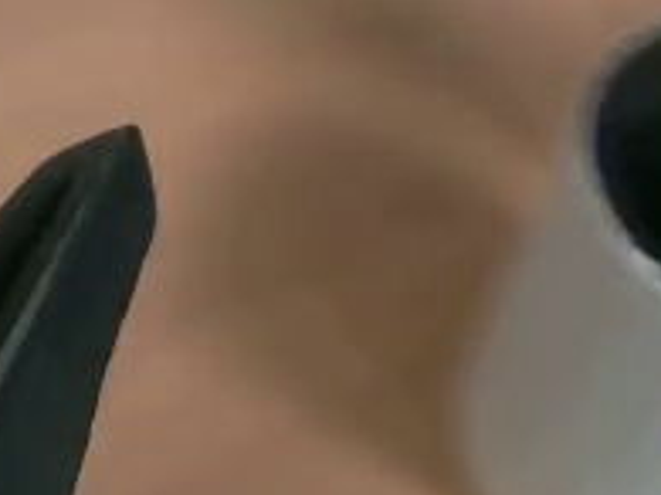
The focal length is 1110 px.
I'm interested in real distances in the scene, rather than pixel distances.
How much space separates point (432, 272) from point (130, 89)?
7.33 inches

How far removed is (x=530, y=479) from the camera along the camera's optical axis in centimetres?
42.9

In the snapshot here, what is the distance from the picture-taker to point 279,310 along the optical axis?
1.710 feet

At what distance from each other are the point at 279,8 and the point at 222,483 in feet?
0.96

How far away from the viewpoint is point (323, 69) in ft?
2.02

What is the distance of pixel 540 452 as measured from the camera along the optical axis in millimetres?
413

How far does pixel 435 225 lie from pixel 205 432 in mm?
158

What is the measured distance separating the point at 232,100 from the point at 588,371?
11.59 inches

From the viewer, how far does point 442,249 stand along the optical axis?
55.1cm

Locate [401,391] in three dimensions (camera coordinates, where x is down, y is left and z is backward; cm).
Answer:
(6.4, -3.4, -50.1)

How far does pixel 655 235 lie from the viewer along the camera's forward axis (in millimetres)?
323

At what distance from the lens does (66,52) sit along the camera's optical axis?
0.60m

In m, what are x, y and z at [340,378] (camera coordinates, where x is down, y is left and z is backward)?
(0.058, -0.006, -0.503)

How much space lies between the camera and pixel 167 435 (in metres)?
0.48

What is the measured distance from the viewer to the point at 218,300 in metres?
0.52

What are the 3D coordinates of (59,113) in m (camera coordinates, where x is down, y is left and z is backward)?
(-0.068, 0.133, -0.577)
